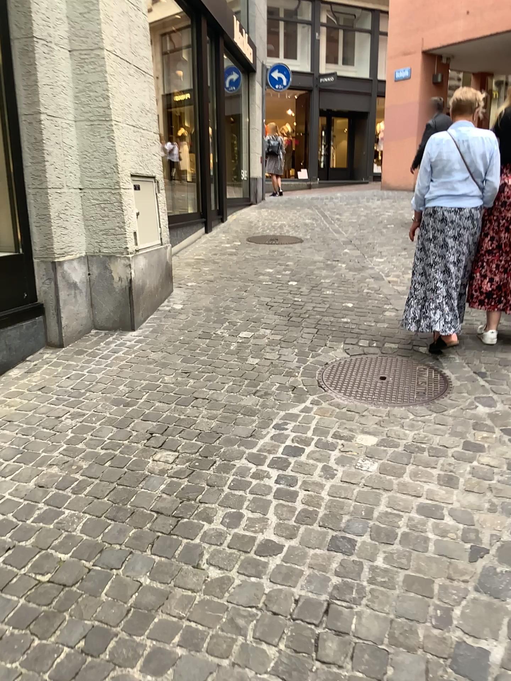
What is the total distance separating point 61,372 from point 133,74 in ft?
7.32

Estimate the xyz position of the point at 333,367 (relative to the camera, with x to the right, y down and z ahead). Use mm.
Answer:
(463, 202, 3354)

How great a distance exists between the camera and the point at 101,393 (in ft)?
10.2

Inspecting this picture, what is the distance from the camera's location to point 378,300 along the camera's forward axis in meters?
4.63

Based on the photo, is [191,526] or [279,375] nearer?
[191,526]

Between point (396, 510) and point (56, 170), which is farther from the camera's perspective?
point (56, 170)

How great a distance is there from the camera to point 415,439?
8.38ft

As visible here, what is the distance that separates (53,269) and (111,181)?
76 centimetres

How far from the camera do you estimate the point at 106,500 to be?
222 cm

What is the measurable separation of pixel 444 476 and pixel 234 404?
111cm

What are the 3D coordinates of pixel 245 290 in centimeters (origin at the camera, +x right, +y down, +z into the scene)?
(-8, -37, 490)

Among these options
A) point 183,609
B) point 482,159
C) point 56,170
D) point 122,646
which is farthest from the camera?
point 56,170

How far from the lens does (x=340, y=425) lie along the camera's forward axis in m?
2.69

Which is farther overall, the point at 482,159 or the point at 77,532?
the point at 482,159

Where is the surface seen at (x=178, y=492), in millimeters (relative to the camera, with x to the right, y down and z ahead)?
(-302, 633, 2254)

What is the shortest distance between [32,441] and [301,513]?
4.40 feet

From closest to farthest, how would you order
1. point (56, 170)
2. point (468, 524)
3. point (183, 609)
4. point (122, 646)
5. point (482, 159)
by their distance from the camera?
1. point (122, 646)
2. point (183, 609)
3. point (468, 524)
4. point (482, 159)
5. point (56, 170)

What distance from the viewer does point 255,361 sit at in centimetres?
345

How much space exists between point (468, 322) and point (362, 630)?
2.67 metres

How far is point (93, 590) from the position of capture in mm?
1775

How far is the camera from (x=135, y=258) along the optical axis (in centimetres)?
418

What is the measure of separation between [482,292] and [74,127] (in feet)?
9.25

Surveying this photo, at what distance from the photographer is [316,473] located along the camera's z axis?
2.33 metres
